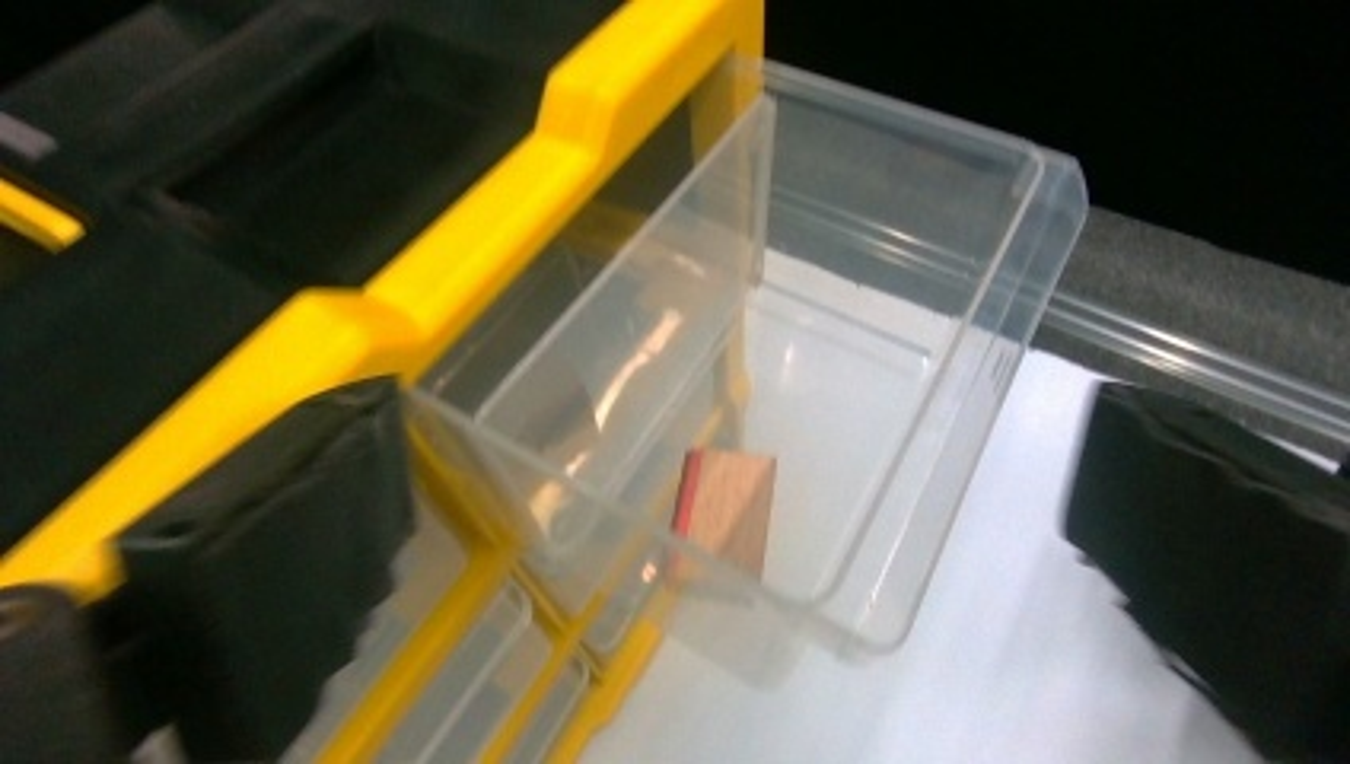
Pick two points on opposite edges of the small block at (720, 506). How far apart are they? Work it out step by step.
True span: about 2.4 cm
Edge pixels: (679, 501), (767, 513)
Apparent span = sqrt((767 - 679)^2 + (513 - 501)^2) = 89 px
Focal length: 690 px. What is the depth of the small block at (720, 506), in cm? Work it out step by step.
Distance from the camera = focal length * true span / apparent span = 690 * 2.4 / 89 = 18.6 cm
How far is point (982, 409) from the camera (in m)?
0.144
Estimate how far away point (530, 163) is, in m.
0.154
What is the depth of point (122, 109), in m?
0.162
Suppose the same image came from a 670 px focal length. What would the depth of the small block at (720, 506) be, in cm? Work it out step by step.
Distance from the camera = focal length * true span / apparent span = 670 * 2.4 / 89 = 18.1 cm
